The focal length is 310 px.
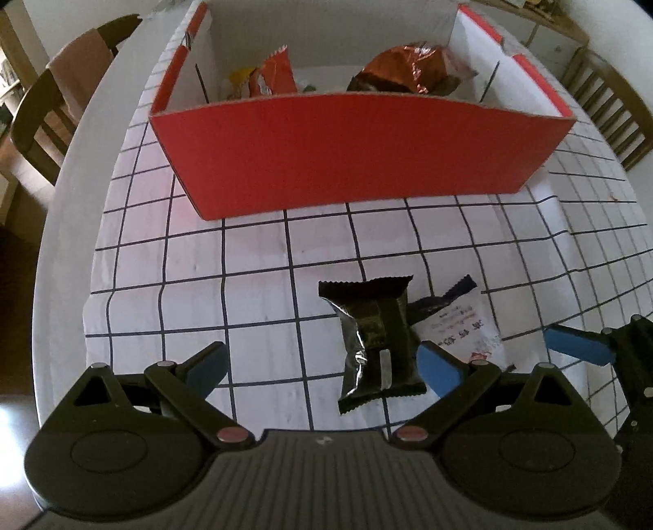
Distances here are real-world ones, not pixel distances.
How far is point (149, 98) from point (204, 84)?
14.0 centimetres

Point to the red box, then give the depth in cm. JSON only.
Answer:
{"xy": [359, 151], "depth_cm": 16.6}

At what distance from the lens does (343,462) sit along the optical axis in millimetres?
51

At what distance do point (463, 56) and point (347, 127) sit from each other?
0.24 meters

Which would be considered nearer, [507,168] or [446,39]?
[507,168]

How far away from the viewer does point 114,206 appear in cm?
22.1

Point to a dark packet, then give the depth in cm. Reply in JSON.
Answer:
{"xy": [378, 347], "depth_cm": 15.9}

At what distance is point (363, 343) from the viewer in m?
0.16

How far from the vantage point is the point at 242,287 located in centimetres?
19.9

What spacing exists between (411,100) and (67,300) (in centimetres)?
28.5

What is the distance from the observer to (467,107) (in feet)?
0.43

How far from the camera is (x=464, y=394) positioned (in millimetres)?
73

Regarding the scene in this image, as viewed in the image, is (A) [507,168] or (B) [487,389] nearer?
(B) [487,389]

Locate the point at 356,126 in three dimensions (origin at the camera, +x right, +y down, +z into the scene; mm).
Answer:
(17, -75, 145)

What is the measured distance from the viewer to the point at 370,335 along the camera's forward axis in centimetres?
16.0

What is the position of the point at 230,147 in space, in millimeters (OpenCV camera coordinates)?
(-49, -65, 147)

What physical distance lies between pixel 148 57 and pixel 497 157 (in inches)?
19.21

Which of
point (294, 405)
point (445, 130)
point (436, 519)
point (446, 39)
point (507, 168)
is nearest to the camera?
point (436, 519)

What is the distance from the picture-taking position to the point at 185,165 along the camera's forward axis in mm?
152
